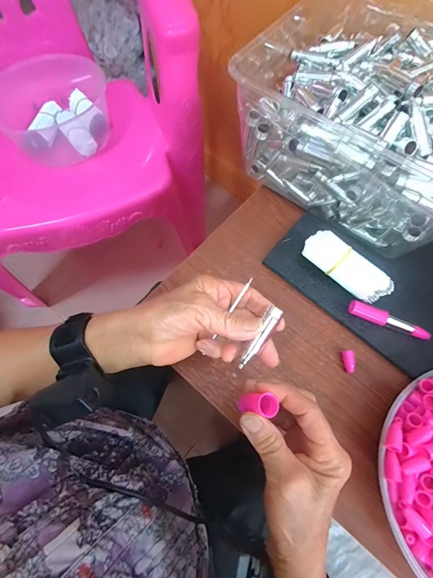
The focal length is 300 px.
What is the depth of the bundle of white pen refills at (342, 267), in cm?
37.0
